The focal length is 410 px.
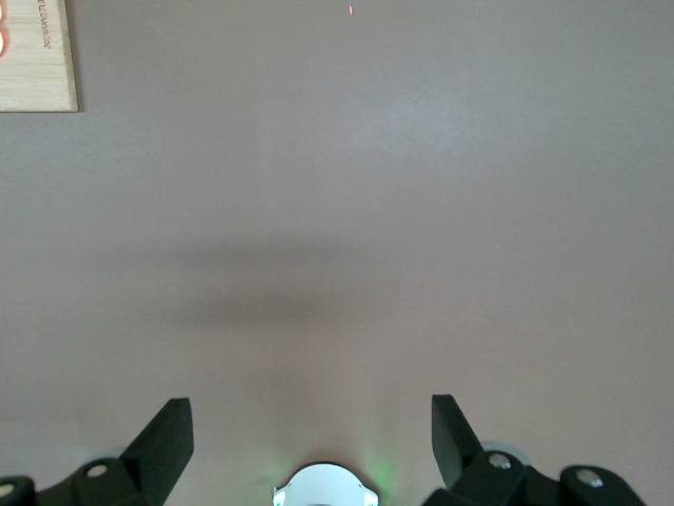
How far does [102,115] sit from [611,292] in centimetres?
84.1

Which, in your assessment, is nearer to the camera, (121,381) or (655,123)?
(655,123)

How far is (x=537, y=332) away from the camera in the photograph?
0.658m

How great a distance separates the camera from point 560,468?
702 mm

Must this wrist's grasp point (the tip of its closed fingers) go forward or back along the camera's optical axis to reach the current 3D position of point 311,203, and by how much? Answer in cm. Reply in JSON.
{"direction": "forward", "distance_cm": 47.0}

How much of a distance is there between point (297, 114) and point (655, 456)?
821 millimetres

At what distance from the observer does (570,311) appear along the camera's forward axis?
25.51 inches

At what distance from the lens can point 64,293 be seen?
680 millimetres

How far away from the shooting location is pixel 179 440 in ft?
0.456

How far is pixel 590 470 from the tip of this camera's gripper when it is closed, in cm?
9.8

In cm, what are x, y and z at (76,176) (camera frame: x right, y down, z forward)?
(-41.8, -12.4, 64.1)

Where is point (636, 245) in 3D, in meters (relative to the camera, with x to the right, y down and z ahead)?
(0.459, -0.015, 0.623)

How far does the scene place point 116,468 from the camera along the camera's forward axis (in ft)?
0.348

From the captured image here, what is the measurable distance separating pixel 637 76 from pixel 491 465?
2.249ft

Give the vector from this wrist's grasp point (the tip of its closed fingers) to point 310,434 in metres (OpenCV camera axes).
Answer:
(-0.041, 0.256, 0.548)

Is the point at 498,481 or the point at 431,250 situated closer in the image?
the point at 498,481

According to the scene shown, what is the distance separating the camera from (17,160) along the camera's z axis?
64.0 cm

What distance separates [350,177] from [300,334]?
0.879ft

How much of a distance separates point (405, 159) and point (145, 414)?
2.049 feet

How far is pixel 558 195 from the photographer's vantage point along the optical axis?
614 millimetres

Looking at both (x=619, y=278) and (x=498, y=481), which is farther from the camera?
(x=619, y=278)

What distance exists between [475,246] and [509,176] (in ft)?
0.379

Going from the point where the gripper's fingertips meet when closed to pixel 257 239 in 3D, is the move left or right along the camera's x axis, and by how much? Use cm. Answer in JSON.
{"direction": "left", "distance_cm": 12.0}

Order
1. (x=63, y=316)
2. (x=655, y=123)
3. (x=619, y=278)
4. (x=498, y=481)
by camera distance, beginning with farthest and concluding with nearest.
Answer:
(x=63, y=316) → (x=619, y=278) → (x=655, y=123) → (x=498, y=481)

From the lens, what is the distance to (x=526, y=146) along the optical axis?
0.603 meters

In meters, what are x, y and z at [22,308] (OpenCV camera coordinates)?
(-0.540, 0.091, 0.687)

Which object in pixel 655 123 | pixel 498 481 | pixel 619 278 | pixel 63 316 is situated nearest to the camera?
pixel 498 481
